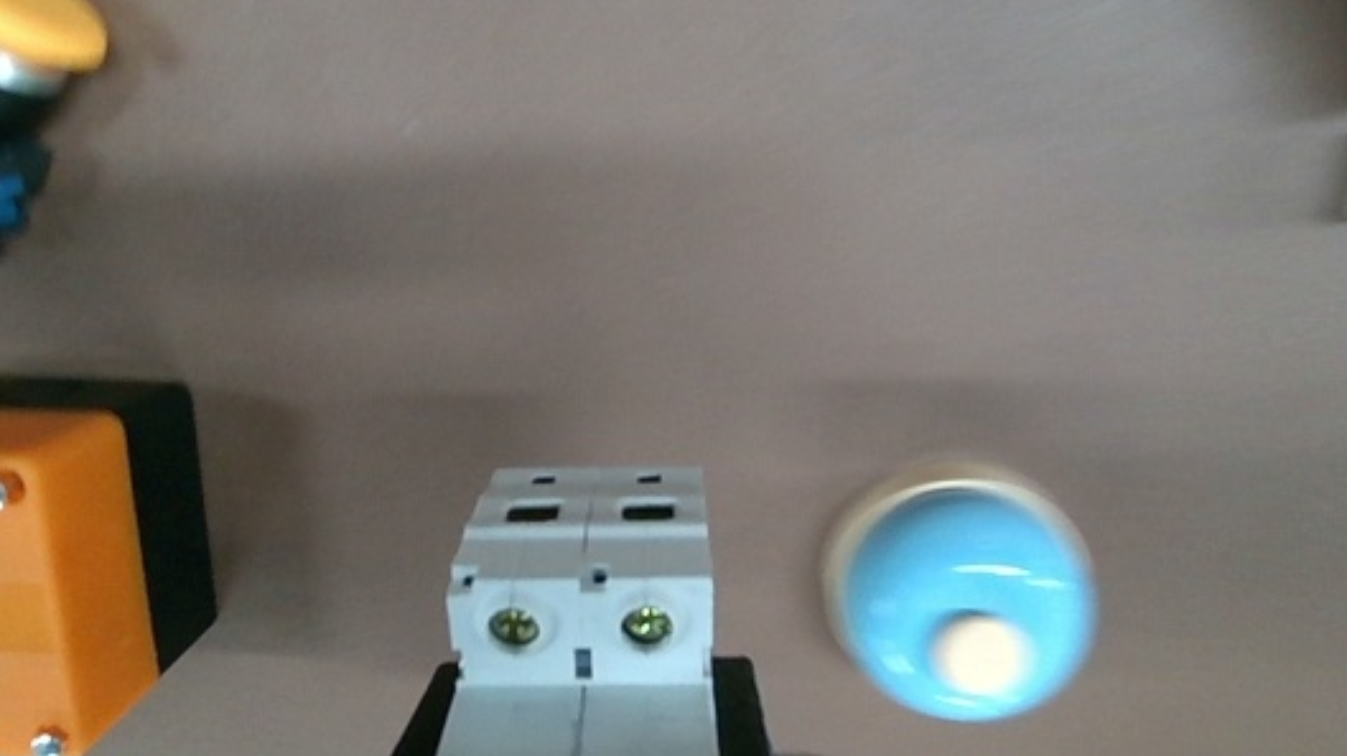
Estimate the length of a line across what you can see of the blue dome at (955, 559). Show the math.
True span ≈ 6.2 cm
Endpoints: (942, 467), (978, 722)
Apparent span = √((978 − 942)² + (722 − 467)²) = 258 px
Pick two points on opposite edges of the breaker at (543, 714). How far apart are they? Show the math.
True span ≈ 3.7 cm
Endpoints: (449, 714), (716, 714)
Apparent span = 716 − 449 = 267 px
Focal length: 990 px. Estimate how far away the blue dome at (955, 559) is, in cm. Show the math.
Depth = focal length × true span / apparent span = 990 × 6.2 / 258 = 23.8 cm
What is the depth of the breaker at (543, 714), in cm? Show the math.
Depth = focal length × true span / apparent span = 990 × 3.7 / 267 = 13.7 cm
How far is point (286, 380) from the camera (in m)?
0.271
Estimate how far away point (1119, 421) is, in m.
0.252
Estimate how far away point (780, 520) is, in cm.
26.7
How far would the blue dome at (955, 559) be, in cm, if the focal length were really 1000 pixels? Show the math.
Depth = focal length × true span / apparent span = 1000 × 6.2 / 258 = 24.0 cm
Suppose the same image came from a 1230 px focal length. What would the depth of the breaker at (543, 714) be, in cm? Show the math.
Depth = focal length × true span / apparent span = 1230 × 3.7 / 267 = 17.0 cm
